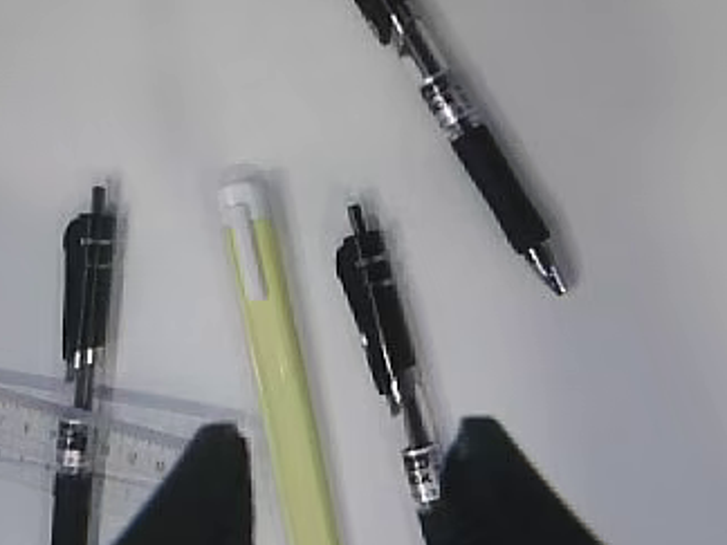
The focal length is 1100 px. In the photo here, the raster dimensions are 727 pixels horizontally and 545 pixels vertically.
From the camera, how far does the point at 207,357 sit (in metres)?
0.352

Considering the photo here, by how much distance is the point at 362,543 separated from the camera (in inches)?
13.56

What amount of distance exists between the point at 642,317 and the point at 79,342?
0.174 metres

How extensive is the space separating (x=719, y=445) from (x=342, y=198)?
0.425 ft

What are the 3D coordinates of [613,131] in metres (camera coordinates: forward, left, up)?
(0.314, -0.071, 0.040)

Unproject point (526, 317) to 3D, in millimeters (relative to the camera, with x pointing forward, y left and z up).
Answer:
(325, -48, -13)

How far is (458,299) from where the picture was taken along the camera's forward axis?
1.082ft

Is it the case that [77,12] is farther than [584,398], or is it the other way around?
[77,12]

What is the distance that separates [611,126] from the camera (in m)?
0.314

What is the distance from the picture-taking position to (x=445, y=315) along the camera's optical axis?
33.1 cm

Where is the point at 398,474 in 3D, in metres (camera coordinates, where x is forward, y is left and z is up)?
(0.339, -0.011, -0.061)

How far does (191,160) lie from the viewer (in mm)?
348

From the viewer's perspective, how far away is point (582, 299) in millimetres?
321

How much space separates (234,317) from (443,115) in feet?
0.305

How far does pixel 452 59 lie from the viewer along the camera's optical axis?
12.77 inches

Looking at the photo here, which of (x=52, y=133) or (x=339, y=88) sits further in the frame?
(x=52, y=133)

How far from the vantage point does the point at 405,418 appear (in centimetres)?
33.0

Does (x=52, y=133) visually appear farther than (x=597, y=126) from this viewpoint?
Yes

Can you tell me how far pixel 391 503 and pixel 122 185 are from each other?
0.434 ft

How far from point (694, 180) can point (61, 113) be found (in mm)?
199
